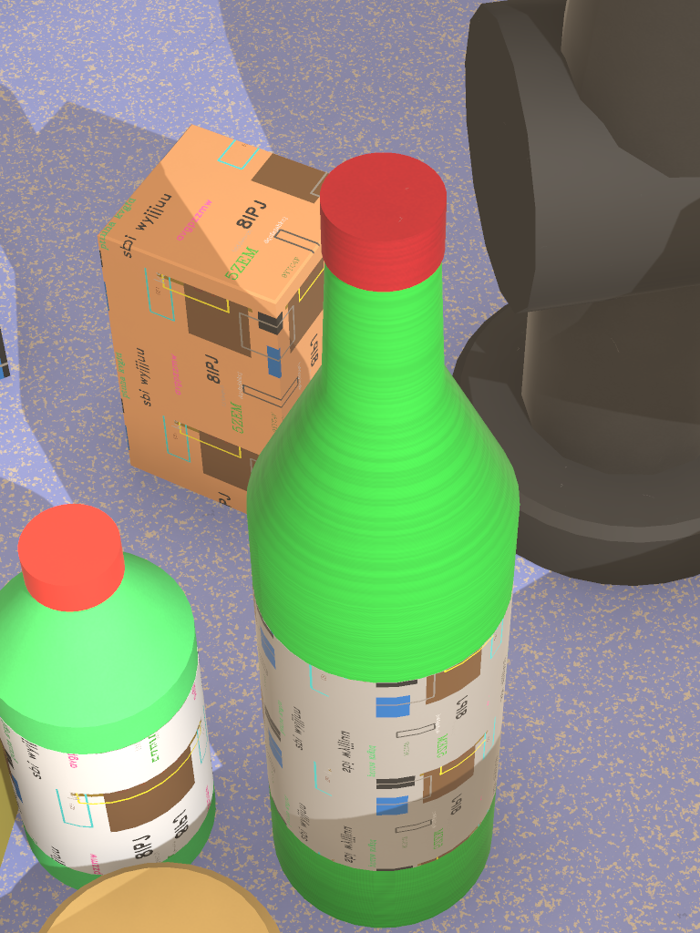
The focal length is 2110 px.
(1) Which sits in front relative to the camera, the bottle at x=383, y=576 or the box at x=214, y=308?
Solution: The bottle
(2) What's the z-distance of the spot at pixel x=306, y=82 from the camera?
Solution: 977 millimetres
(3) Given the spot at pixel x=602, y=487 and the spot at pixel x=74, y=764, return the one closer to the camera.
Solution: The spot at pixel x=74, y=764
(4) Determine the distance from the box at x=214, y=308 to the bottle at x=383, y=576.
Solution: 200 millimetres
